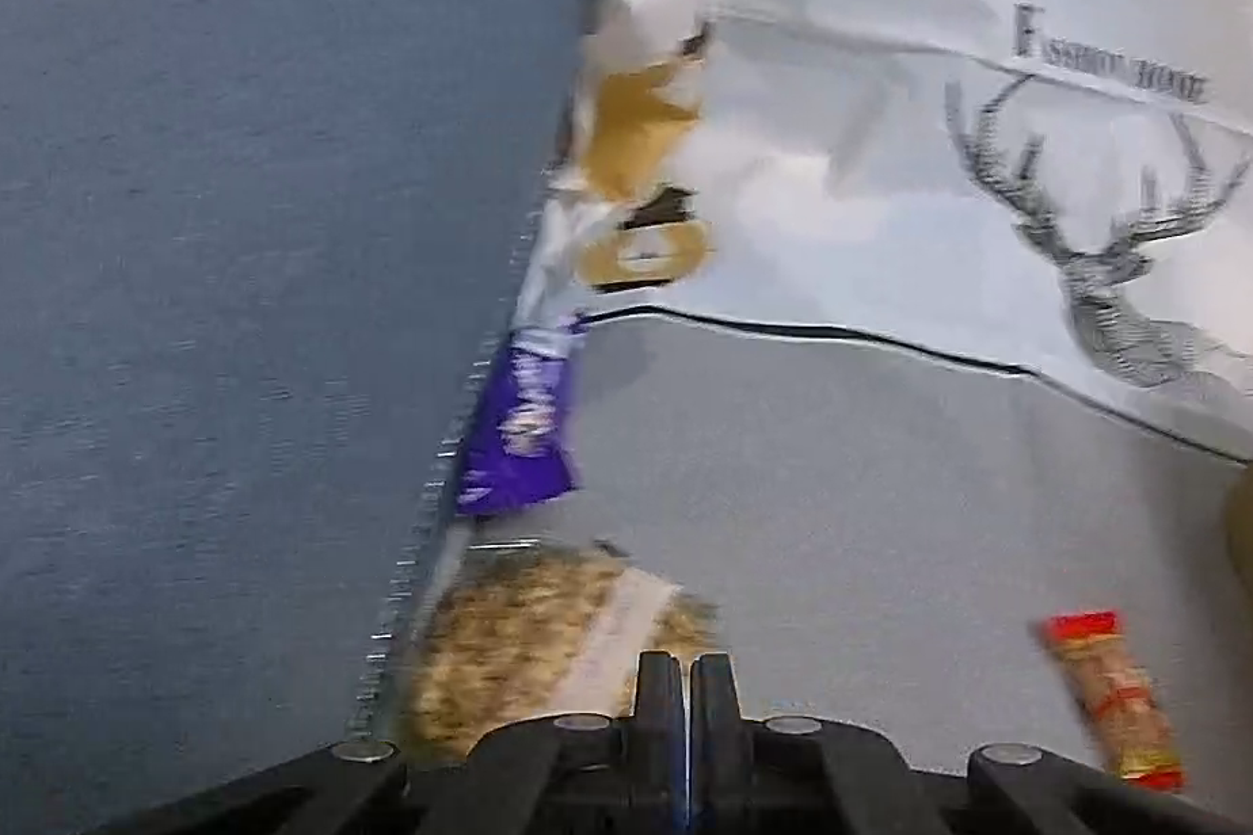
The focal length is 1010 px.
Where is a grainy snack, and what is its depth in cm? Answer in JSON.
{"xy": [528, 640], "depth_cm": 26.1}
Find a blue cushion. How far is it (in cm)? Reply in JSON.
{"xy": [80, 288], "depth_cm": 14.1}
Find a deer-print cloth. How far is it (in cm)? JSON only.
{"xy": [1097, 206], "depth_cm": 50.8}
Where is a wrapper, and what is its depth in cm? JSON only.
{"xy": [521, 430], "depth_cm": 31.5}
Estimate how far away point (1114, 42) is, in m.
0.480
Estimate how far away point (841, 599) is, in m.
0.316
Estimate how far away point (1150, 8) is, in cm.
47.1
